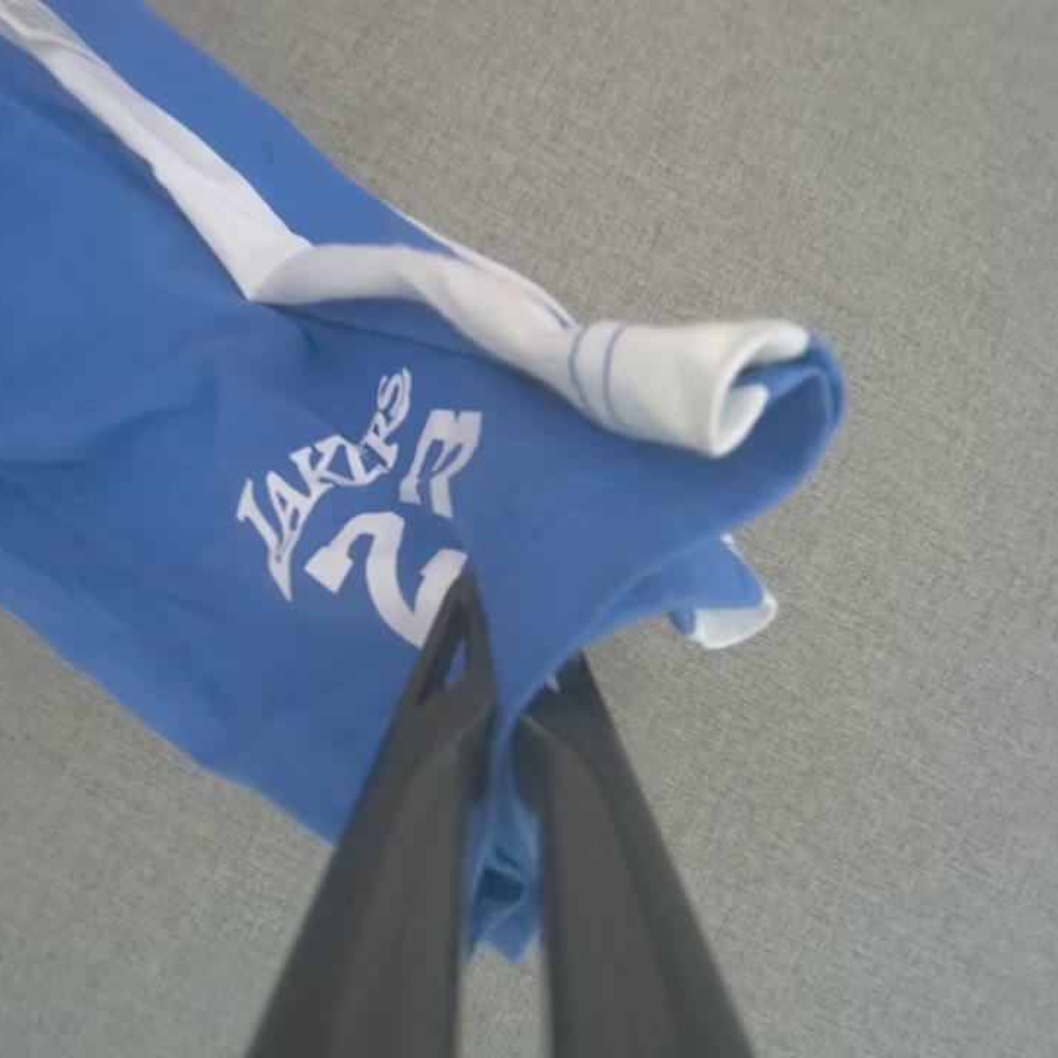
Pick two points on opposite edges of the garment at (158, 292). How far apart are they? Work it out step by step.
Actual size ≈ 14.9 cm
Opposite edges: (5, 605), (255, 97)
Size in the image = √((255 - 5)² + (605 - 97)²) = 566 px
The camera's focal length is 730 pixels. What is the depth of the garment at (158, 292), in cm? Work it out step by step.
Depth = focal length · actual size / size in the image = 730 · 14.9 / 566 = 19.2 cm
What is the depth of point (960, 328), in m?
0.215
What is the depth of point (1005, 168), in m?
0.227
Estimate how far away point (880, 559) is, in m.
0.201
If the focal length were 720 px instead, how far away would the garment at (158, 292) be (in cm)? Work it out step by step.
Depth = focal length · actual size / size in the image = 720 · 14.9 / 566 = 19.0 cm
